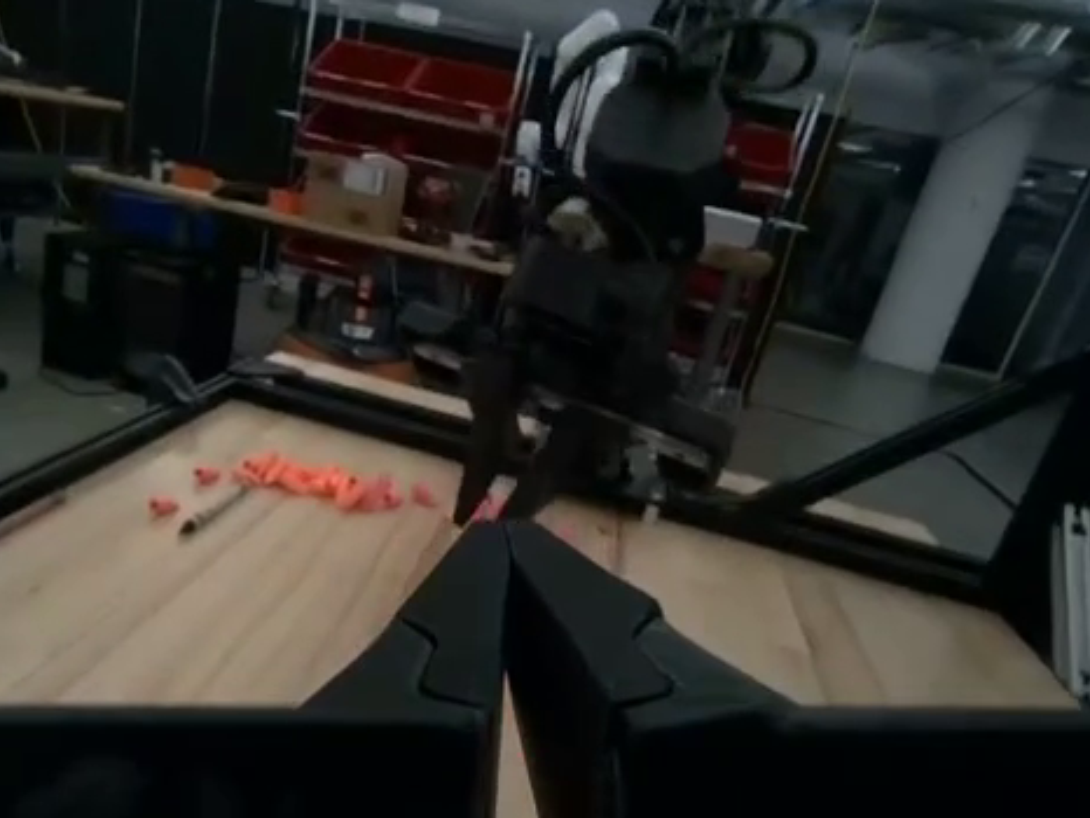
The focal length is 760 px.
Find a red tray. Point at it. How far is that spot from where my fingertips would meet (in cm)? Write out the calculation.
Where the fingertips would meet: pixel (517, 559), depth: about 11.0 cm
Red tray: pixel (361, 68), depth: about 364.8 cm
Ahead = object depth - fingertip depth = 364.8 - 11.0 = 353.8 cm
Right of the fingertips: about -42.3 cm
Down from the fingertips: about -175.2 cm
Total distance = sqrt(ahead^2 + right^2 + down^2) = sqrt(353.8^2 + (-42.3)^2 + (-175.2)^2) = 397.1 cm
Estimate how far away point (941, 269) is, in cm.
504.7
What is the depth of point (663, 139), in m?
0.343
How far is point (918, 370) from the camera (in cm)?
528.7
